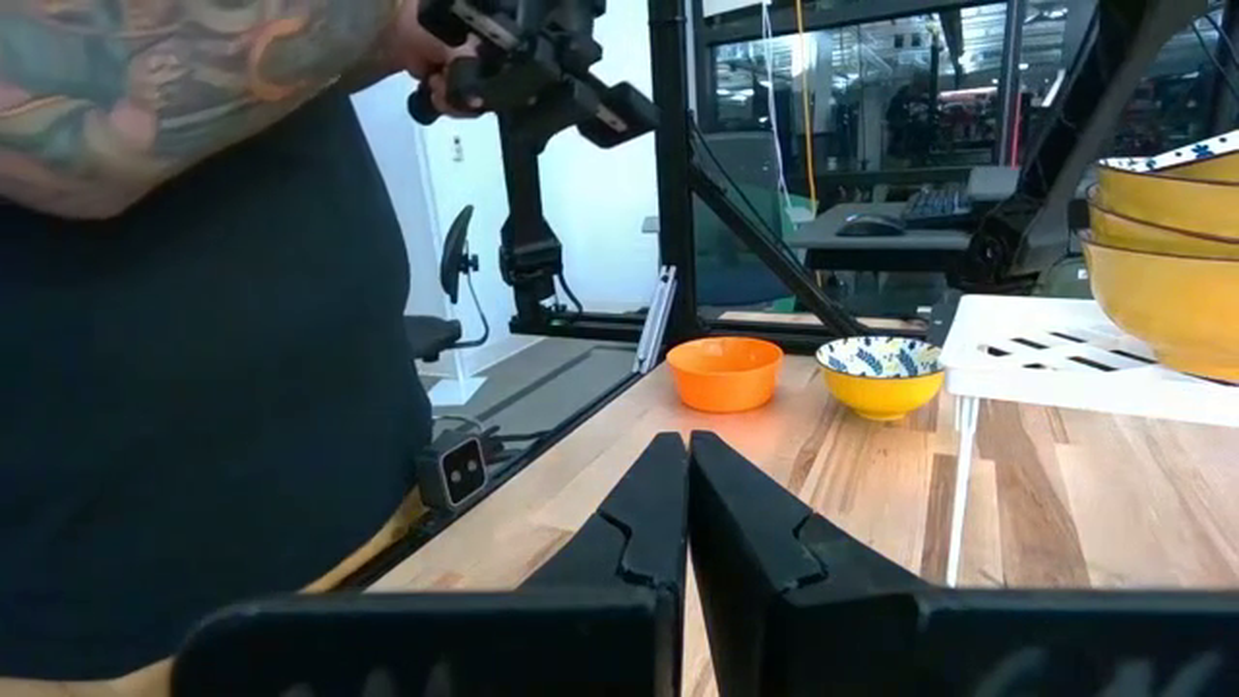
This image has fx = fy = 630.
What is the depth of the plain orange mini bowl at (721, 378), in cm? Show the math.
Actual size ≈ 10.4 cm
Opposite edges: (674, 374), (779, 374)
Apparent size = 779 − 674 = 105 px
Distance from the camera = focal length × actual size ÷ apparent size = 630 × 10.4 ÷ 105 = 62.4 cm
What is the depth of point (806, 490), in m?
0.473
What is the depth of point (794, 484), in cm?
48.1
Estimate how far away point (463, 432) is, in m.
0.489
